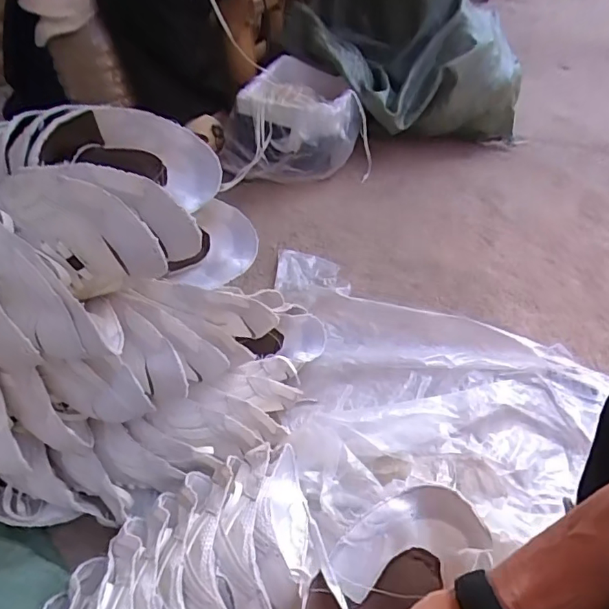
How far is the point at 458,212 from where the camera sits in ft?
3.737

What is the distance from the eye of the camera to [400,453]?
0.658 m

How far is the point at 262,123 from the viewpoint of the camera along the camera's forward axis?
1.132 m

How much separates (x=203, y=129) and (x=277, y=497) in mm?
912

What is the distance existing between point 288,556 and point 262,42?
3.886ft

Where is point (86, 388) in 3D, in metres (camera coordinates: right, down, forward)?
(-0.221, 0.085, 0.509)

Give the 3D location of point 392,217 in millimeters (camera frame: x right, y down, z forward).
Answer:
(197, -193, 1117)

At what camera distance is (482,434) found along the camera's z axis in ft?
2.308

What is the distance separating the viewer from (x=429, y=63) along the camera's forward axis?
1.203 metres

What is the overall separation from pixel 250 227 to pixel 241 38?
28.57 inches

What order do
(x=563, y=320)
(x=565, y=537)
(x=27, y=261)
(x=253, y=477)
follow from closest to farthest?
(x=565, y=537) → (x=27, y=261) → (x=253, y=477) → (x=563, y=320)

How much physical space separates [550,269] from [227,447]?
0.746 m

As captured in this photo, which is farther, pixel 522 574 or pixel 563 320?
pixel 563 320

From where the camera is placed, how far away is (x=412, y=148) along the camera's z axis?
4.206 ft

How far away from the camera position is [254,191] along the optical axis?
113.8 centimetres

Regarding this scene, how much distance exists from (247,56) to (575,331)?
3.134ft

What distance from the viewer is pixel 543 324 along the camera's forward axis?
2.958ft

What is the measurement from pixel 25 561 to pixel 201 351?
298mm

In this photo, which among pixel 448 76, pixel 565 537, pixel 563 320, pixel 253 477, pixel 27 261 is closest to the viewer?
pixel 565 537

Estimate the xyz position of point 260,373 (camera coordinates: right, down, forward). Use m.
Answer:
(-0.058, 0.091, 0.662)

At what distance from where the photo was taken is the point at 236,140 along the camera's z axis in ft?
3.825

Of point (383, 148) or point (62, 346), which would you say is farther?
point (383, 148)
